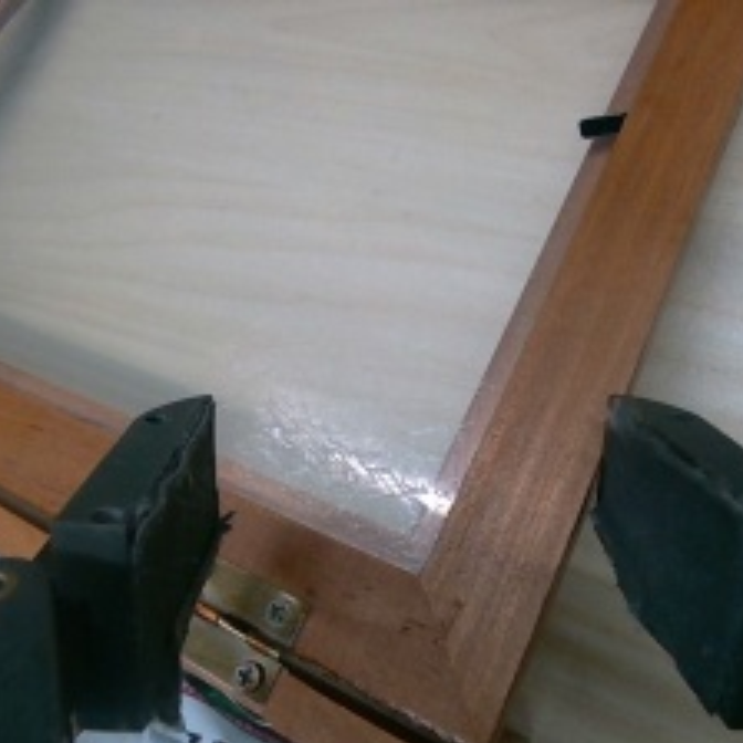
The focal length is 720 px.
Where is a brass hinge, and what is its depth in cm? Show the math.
Location: (247, 621)
Edge pixels: (215, 686), (264, 584)
Span in the image = sqrt((264 - 215)**2 + (686 - 584)**2) = 113 px
Real span ~ 1.6 cm
Depth = focal length * real span / span in the image = 720 * 1.6 / 113 = 10.2 cm
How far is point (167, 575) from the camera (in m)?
0.076
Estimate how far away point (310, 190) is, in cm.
19.5
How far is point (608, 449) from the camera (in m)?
0.108
